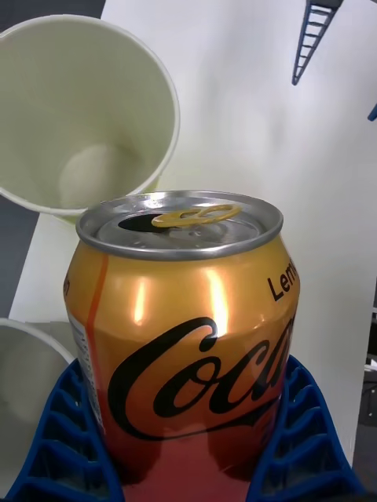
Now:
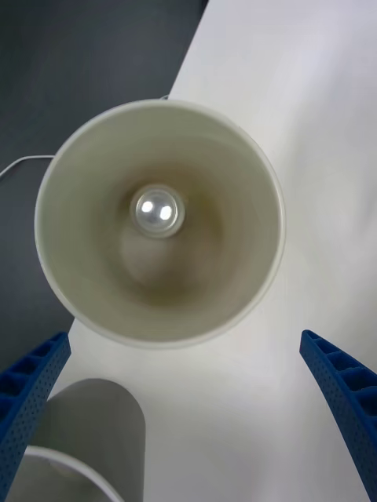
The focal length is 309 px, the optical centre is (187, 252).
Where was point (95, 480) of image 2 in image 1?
[39, 338]
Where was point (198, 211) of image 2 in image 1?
[126, 151]
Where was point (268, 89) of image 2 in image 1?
[177, 49]
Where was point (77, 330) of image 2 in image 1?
[27, 280]
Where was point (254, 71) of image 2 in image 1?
[163, 36]
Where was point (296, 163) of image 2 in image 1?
[211, 110]
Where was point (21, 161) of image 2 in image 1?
out of view
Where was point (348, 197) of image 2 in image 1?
[261, 134]
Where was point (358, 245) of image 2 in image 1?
[276, 174]
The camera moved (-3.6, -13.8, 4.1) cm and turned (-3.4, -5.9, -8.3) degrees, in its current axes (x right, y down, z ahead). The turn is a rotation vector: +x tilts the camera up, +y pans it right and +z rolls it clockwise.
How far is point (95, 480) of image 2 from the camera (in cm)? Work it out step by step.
Same point in image 1: (39, 338)
Lens distortion: small
With the camera's turn undone = (39, 338) rotated by (3.4, 5.9, 8.3) degrees = (69, 297)
Shift in y = 297 - 480 = -183 px
Pixels from centre = 297 - 252 = 45 px
Depth = (focal length * move down - pixels from centre * move ahead) / shift = (309 * (-13.8) - 45 * 4.1) / (-183) = (-4264.2 - 184.5) / (-183) = -4448.7 / (-183) = 24.3 cm
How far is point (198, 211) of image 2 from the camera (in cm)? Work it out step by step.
Same point in image 1: (126, 151)
Lens distortion: small
With the camera's turn undone = (126, 151) rotated by (3.4, 5.9, 8.3) degrees = (174, 126)
Shift in y = 126 - 211 = -85 px
Pixels from centre = 126 - 252 = -126 px
Depth = (focal length * move down - pixels from centre * move ahead) / shift = (309 * (-13.8) - (-126) * 4.1) / (-85) = (-4264.2 - (-516.6)) / (-85) = -3747.6 / (-85) = 44.1 cm
